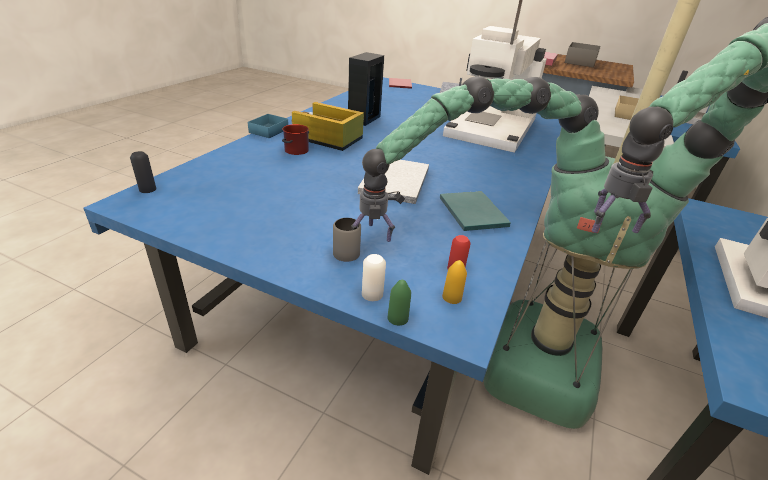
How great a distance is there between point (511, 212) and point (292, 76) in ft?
16.812

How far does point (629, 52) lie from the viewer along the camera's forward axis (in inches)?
163.66

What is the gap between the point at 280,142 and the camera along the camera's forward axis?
2.035 metres

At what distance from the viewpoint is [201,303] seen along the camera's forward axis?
6.144 ft

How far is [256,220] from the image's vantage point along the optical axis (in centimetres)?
146.0

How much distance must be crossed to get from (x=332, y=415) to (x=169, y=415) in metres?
0.630

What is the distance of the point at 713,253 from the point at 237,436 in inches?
72.16

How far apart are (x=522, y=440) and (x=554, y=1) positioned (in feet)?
13.738

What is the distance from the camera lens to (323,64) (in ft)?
18.499

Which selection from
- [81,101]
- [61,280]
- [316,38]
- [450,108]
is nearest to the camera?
[450,108]

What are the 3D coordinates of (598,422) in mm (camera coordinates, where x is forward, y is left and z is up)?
(1770, -885, -753)

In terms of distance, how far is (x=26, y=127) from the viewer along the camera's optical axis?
12.692ft

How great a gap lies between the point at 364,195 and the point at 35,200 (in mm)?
2813

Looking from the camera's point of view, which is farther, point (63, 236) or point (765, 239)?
point (63, 236)

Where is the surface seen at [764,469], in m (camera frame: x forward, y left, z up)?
(1.649, -1.463, -0.882)

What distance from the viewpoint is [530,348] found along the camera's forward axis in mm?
1816

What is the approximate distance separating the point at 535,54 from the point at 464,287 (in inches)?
64.51

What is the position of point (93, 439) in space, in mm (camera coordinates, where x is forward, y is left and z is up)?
(1568, 1062, -730)

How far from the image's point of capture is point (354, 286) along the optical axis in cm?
121.2

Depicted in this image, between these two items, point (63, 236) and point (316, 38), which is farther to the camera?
point (316, 38)

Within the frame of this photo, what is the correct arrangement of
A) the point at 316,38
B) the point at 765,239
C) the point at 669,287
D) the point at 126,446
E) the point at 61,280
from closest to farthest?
the point at 765,239 < the point at 126,446 < the point at 61,280 < the point at 669,287 < the point at 316,38

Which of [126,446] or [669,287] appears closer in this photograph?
[126,446]

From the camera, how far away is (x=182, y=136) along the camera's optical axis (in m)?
3.941
